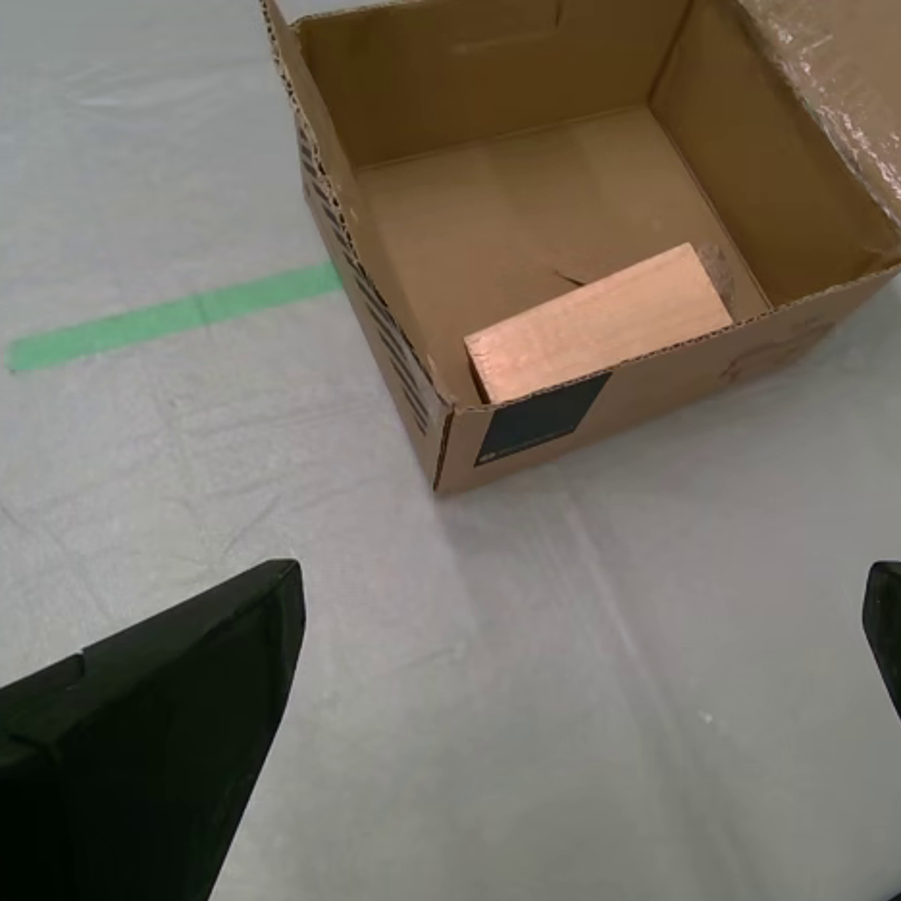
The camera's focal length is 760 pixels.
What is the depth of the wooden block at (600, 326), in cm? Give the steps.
True span ≈ 12.2 cm
Endpoints: (478, 376), (710, 283)
Span in pixels = sqrt((710 - 478)^2 + (376 - 283)^2) = 250 px
Depth = focal length * true span / span in pixels = 760 * 12.2 / 250 = 37.1 cm
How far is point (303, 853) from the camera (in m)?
0.318
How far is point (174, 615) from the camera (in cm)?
8.4
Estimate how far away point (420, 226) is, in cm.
42.5
